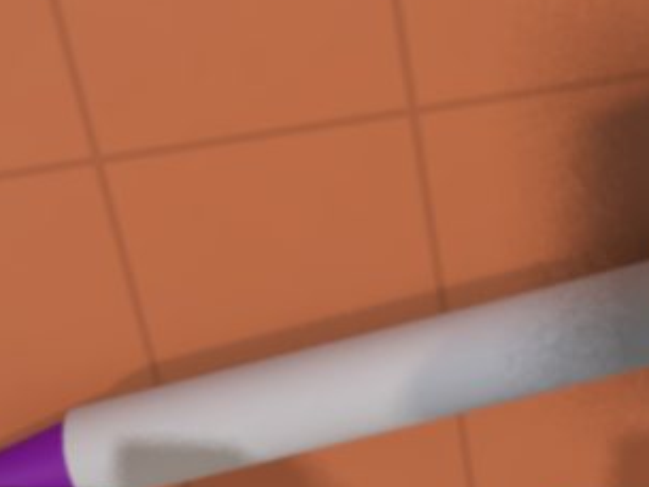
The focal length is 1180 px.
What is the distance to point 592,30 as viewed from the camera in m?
0.104

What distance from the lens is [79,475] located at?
4.48 inches

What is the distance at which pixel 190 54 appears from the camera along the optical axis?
0.106m

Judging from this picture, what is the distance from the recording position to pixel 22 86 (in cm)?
10.7

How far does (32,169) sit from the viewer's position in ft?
0.363

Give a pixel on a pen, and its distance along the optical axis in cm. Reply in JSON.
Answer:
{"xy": [535, 341], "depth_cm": 10.7}

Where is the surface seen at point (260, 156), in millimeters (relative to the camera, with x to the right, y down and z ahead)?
(-6, -8, 110)

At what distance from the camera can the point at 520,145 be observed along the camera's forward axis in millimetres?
109

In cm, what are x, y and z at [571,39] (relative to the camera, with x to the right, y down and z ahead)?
(2.2, -1.8, 10.4)

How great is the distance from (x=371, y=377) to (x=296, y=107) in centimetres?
2.6

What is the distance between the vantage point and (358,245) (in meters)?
0.113

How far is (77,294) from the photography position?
0.116 meters
